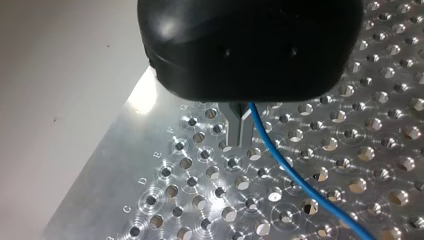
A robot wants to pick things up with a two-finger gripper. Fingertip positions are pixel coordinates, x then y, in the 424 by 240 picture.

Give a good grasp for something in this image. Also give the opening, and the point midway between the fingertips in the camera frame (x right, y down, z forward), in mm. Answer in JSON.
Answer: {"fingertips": [[249, 155], [287, 130]], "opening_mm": 28, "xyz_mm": [32, 8, 184]}

